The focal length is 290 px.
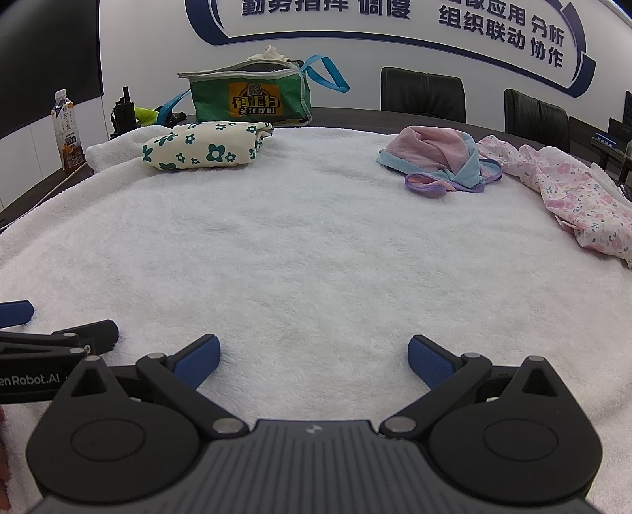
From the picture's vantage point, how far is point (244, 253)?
21.4cm

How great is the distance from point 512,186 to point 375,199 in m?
0.241

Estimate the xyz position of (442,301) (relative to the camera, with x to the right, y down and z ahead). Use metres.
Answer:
(0.080, 0.021, 0.175)

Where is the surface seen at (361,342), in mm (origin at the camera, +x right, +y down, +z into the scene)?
(24, 39, 152)

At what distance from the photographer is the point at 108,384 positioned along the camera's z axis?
6.1cm

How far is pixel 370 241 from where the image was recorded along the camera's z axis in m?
0.228

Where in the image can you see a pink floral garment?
[573,190]

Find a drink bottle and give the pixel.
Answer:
(69, 131)

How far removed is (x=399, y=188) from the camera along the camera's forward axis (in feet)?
1.030

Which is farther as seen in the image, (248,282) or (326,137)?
(326,137)

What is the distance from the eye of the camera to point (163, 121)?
60.9 cm

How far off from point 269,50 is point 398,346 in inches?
72.46

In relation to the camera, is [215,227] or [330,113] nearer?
[215,227]

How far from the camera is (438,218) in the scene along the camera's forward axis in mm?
260

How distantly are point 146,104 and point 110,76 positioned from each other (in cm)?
51.7

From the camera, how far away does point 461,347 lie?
146 millimetres

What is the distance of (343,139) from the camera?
0.458 metres

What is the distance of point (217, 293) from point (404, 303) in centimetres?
11.7

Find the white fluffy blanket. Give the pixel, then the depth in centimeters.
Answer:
[308, 245], 22.2 centimeters
